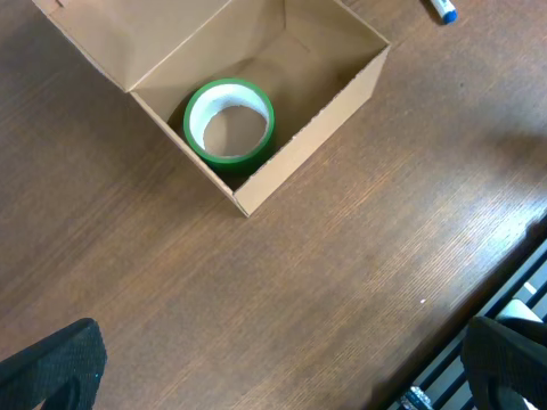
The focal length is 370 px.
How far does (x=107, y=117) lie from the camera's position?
42.8 centimetres

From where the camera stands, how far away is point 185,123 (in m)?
0.369

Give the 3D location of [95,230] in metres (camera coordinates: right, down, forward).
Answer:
(-0.192, 0.028, 0.405)

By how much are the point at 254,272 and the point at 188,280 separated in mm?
69

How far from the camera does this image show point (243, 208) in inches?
14.01

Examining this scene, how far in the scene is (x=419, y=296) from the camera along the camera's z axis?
0.369 metres

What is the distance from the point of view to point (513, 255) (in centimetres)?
37.0

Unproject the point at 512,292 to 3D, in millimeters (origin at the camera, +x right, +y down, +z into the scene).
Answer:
(232, 85, 348)

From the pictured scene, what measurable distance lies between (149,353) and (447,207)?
13.47 inches

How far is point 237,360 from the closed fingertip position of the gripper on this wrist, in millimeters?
303

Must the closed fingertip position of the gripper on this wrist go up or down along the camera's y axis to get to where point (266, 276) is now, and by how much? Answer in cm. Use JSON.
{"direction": "down", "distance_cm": 4.0}

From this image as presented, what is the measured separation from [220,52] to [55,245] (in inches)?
10.67

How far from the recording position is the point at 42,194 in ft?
1.365

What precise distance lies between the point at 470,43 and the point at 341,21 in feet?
0.586

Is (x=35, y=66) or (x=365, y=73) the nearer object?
(x=365, y=73)

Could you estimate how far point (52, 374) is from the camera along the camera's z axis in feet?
0.251

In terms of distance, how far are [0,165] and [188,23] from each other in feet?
0.907

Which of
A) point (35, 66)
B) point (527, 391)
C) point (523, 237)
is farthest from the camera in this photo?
point (35, 66)

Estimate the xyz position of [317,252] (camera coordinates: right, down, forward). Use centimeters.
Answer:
(4.6, 4.9, 38.5)

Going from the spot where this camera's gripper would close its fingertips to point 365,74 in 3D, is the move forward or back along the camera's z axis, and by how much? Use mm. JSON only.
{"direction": "forward", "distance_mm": 234}

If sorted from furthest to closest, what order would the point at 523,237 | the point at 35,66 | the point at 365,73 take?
1. the point at 35,66
2. the point at 523,237
3. the point at 365,73

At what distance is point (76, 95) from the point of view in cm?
43.6

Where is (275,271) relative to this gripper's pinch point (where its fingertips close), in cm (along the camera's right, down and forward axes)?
(-0.1, 3.5, 28.9)

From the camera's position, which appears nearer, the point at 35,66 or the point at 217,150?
the point at 217,150

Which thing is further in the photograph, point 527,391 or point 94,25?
point 94,25

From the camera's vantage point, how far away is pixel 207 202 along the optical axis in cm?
40.2

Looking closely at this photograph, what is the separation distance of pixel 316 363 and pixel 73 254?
0.279 metres
